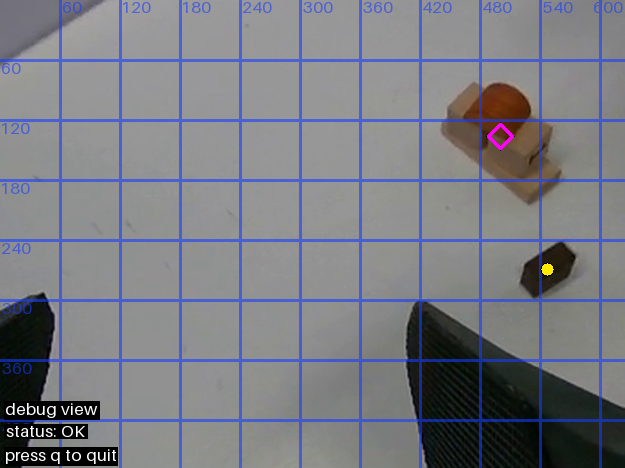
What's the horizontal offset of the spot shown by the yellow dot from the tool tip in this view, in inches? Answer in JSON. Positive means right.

{"right_in": 7.5}

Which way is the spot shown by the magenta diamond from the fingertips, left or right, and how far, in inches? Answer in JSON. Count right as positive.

{"right_in": 6.7}

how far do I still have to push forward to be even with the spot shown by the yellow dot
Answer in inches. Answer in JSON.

{"result_in": 6.8}

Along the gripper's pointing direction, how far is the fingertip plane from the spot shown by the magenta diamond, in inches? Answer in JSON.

{"result_in": 10.2}

